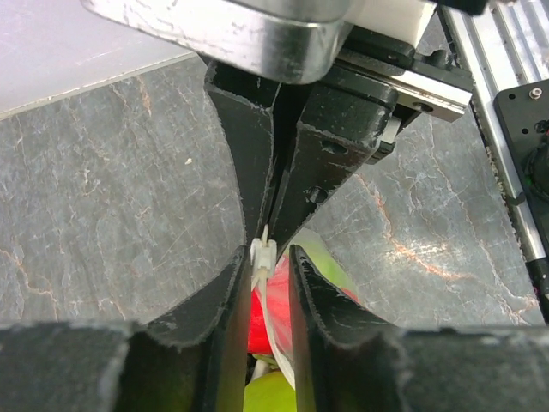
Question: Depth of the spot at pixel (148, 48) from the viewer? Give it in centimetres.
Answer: ~52.3 cm

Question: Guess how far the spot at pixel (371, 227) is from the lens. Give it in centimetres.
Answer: ~38.8 cm

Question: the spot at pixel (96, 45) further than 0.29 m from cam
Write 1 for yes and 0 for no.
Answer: 1

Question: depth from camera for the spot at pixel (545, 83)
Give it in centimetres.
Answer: ~37.4 cm

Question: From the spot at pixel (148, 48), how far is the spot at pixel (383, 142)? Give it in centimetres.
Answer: ~47.9 cm

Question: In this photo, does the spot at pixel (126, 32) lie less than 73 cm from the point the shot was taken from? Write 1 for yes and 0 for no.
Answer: 1

